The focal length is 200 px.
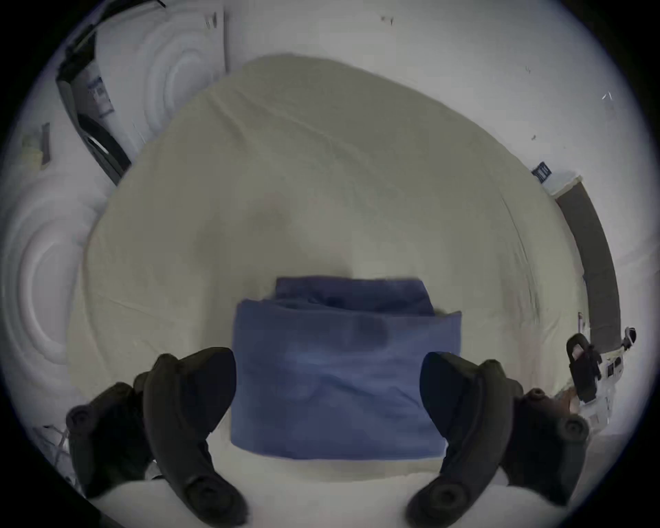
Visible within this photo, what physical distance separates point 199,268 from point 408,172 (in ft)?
1.169

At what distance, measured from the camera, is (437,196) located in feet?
0.986

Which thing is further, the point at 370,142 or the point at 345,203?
the point at 370,142

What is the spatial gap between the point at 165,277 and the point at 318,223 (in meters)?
0.209

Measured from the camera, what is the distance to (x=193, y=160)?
9.45 inches

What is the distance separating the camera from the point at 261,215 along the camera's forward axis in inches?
8.94

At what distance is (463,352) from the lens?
21.6 cm

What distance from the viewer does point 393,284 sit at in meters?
0.227

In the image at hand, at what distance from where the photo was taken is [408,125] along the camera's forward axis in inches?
14.99

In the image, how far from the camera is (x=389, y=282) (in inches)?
8.97

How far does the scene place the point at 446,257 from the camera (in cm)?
25.9

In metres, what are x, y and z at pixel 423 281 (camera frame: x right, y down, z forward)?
(0.122, 0.022, 0.238)

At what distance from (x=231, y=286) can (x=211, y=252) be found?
5.1 cm

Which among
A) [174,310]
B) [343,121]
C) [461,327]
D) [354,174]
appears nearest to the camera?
[174,310]

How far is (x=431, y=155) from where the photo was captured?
348 millimetres

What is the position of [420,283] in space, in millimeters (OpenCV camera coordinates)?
(117, 24, 235)

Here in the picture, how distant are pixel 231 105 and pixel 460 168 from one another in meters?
0.553

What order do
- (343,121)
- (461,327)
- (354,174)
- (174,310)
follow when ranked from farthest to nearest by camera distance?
(343,121)
(354,174)
(461,327)
(174,310)

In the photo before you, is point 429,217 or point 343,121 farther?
point 343,121

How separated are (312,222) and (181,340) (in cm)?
21.6

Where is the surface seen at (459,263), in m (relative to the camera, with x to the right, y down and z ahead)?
(0.200, -0.002, 0.262)

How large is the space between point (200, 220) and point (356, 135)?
30.6 centimetres
